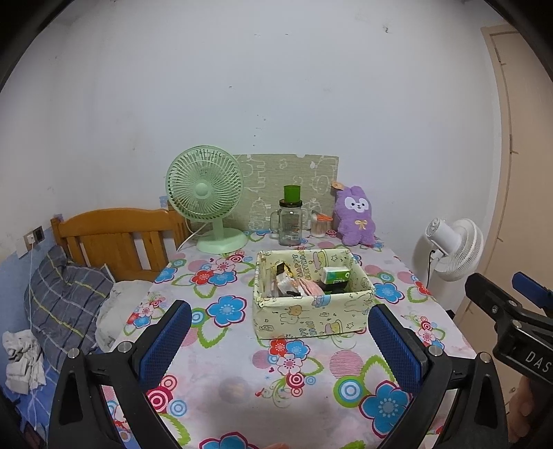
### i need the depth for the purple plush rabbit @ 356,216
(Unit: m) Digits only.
0.671

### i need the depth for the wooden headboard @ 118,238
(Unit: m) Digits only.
0.761

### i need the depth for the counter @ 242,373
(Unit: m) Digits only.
0.278

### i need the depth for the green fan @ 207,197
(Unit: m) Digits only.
0.519

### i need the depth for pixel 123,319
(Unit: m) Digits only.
0.440

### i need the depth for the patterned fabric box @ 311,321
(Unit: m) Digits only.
0.321

